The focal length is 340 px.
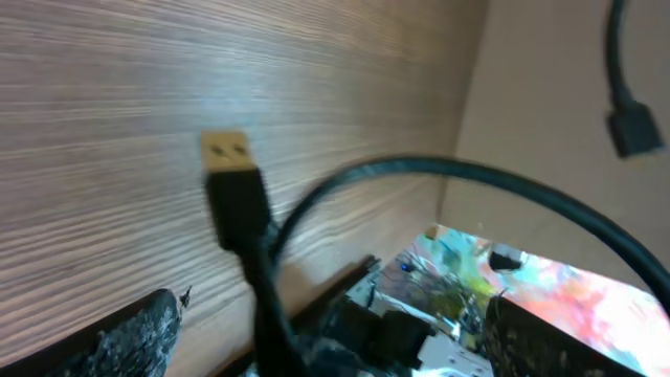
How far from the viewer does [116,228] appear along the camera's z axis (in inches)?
9.24

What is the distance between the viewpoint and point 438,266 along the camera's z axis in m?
2.418

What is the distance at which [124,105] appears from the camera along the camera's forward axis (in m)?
0.216

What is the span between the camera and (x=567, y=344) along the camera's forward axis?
0.066 meters

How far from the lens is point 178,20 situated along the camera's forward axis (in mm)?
228

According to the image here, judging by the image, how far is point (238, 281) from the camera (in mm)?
353

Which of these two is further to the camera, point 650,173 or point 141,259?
point 650,173

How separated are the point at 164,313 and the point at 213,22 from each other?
22.8cm

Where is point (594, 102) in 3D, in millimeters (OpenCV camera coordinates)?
(532, -180, 691)

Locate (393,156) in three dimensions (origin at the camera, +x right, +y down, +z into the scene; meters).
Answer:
(0.097, -0.056, 0.577)

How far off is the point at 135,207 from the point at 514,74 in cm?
80.3

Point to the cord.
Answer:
(460, 175)

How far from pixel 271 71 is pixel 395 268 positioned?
246.7 centimetres

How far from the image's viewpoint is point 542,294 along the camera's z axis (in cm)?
202.1

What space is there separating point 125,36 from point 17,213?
0.119 metres

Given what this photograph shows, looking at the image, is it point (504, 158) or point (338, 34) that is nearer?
point (338, 34)

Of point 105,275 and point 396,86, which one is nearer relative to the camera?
point 105,275

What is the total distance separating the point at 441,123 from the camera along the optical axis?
0.726 m
